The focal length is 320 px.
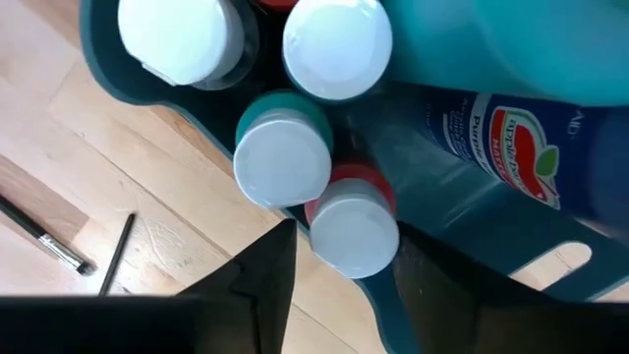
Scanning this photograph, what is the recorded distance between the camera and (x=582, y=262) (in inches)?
8.22

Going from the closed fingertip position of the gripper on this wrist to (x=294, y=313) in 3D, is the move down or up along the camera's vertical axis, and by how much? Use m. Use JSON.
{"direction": "down", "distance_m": 0.079}

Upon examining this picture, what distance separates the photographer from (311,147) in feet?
0.276

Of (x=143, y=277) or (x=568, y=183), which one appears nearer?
(x=568, y=183)

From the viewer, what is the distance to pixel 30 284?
0.226 meters

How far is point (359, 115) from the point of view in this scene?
17.9 cm

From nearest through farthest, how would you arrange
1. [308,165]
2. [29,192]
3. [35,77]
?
[308,165] < [35,77] < [29,192]

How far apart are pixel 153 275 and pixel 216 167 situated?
9.6 centimetres

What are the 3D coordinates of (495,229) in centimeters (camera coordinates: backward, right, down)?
(-17.6, 10.0, 2.8)

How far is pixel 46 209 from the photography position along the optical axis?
206mm

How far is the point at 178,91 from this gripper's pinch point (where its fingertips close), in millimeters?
86

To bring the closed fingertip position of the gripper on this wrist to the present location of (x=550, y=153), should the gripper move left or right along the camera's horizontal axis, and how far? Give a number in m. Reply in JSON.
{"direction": "right", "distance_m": 0.045}

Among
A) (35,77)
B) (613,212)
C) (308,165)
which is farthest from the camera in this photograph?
(35,77)

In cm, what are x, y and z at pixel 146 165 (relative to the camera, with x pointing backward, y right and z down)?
(-19.5, -10.4, -0.8)

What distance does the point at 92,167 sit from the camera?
0.644 ft

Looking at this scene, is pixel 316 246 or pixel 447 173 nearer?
pixel 316 246

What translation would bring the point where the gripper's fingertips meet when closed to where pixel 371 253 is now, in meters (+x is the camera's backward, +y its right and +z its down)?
(0.019, 0.005, 0.003)

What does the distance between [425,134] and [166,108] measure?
14.9 centimetres

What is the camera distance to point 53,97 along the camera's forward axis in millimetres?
183

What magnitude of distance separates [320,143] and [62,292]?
252 mm

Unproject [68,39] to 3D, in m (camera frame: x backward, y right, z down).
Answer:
(-0.172, -0.136, -0.076)

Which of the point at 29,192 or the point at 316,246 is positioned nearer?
the point at 316,246

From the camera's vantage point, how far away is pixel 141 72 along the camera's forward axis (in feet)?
0.362

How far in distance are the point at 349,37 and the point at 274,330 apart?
70mm

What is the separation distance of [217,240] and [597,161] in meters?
0.196

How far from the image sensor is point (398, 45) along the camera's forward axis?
0.077 metres
